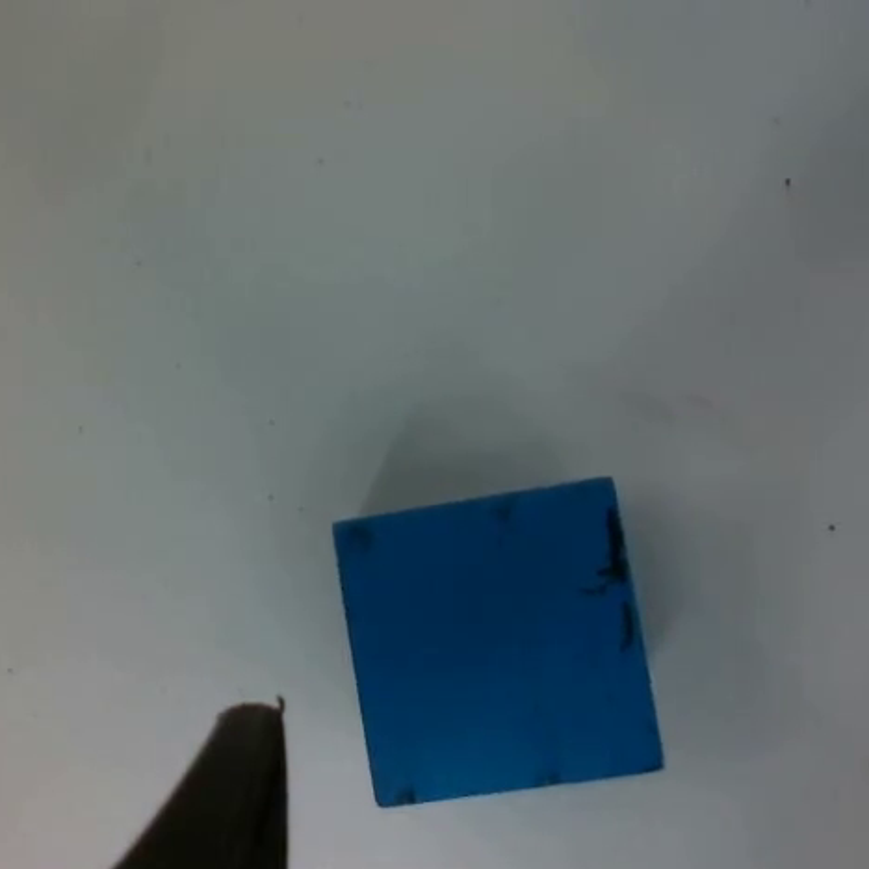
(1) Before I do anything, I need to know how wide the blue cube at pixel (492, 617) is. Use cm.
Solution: 4.8
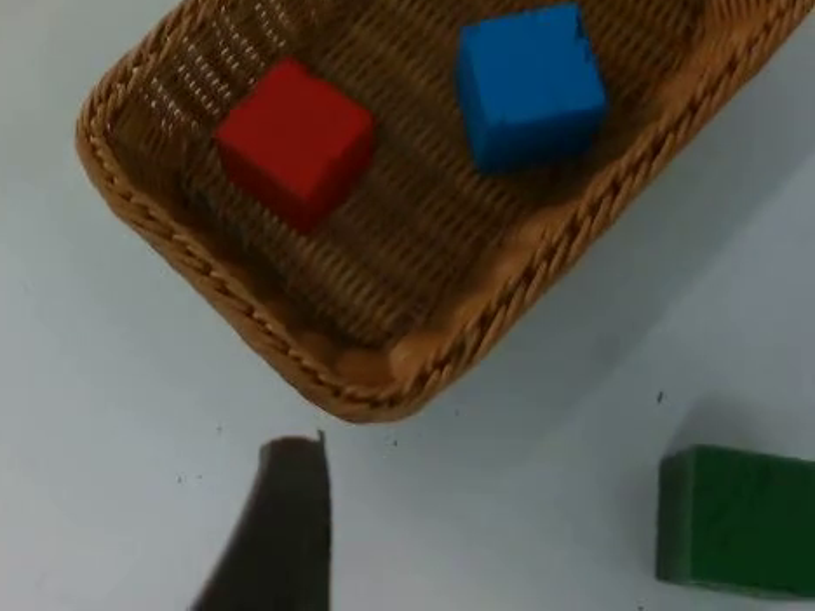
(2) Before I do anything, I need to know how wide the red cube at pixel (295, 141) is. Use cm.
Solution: 6.5
